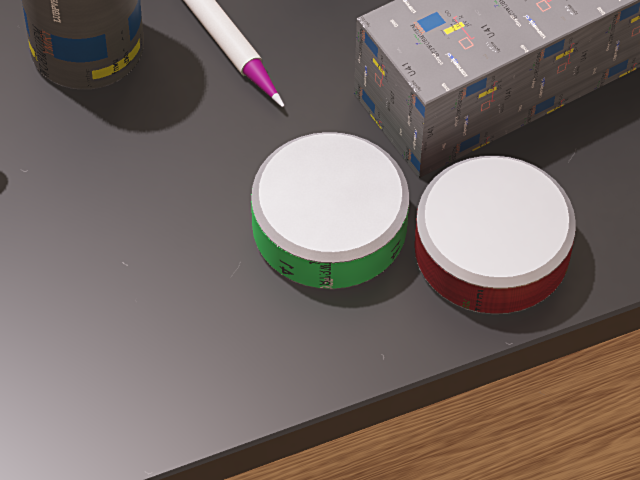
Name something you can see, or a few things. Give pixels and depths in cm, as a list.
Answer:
- can (494, 234): 112.7 cm

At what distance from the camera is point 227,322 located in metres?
1.136

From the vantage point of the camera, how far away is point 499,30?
3.800ft

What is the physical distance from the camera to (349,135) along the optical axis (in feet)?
3.818

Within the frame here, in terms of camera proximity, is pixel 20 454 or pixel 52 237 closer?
pixel 20 454

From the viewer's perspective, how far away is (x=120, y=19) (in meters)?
1.179

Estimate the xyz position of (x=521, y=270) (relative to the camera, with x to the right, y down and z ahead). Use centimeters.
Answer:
(10.6, 1.6, 111.5)

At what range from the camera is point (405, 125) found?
117.0 cm

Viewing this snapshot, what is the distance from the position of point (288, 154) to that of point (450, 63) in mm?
101

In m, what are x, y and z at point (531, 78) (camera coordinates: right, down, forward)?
(0.117, -0.089, 1.173)

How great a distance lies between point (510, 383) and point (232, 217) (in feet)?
3.073

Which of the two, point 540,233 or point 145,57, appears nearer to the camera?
point 540,233

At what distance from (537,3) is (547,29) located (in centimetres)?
1.9

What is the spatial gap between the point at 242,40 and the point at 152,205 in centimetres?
11.7

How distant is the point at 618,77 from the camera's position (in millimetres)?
1228

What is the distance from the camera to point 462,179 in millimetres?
1146

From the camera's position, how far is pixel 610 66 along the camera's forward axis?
121.3cm
